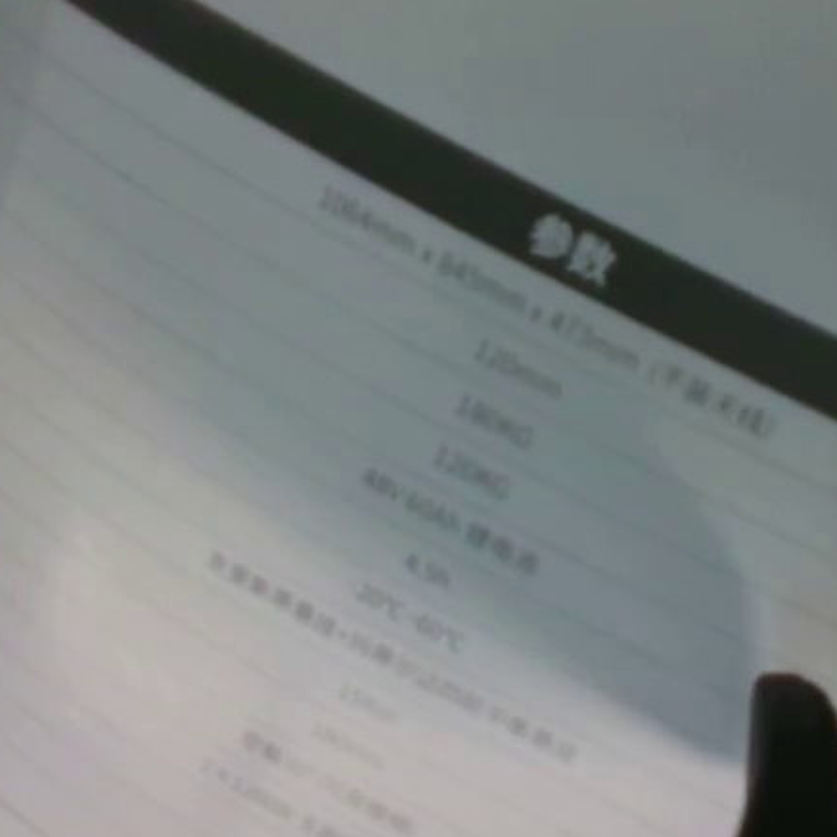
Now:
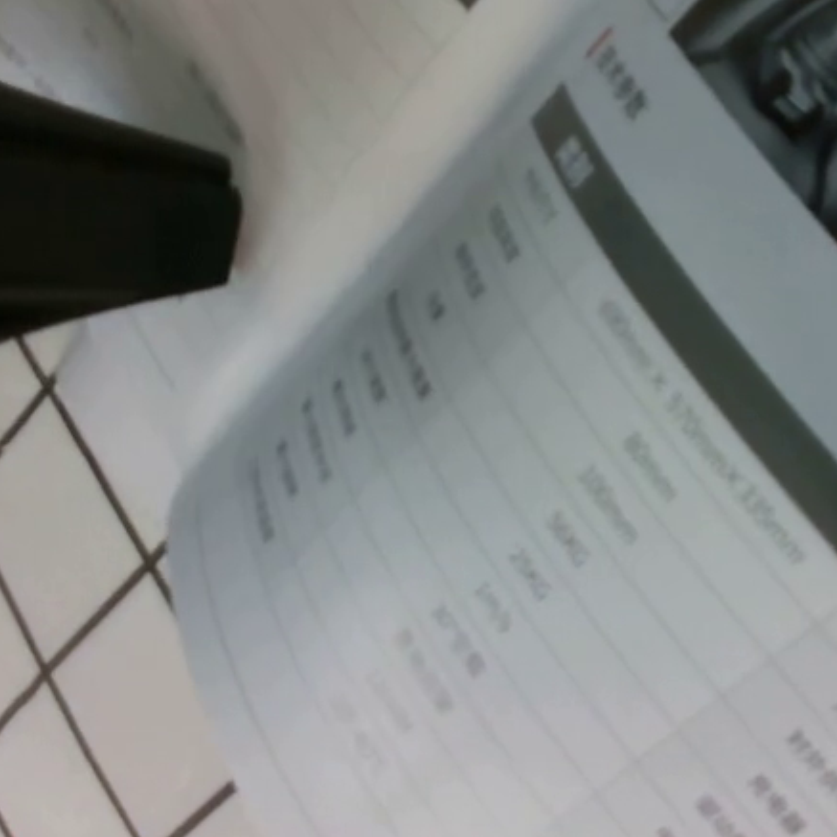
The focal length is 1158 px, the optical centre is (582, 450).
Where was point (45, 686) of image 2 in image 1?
out of view
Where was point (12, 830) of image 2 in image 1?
out of view
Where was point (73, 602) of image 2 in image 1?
out of view
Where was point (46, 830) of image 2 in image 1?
out of view
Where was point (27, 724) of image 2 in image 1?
out of view
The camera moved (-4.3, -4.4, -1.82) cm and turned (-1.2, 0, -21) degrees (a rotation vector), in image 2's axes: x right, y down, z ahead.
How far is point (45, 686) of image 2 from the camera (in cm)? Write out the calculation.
Match in image 1: out of view, so can't triangulate
Depth by eye ≈ 28.8 cm
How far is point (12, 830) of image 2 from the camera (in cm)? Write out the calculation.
Match in image 1: out of view, so can't triangulate
Depth by eye ≈ 29.8 cm
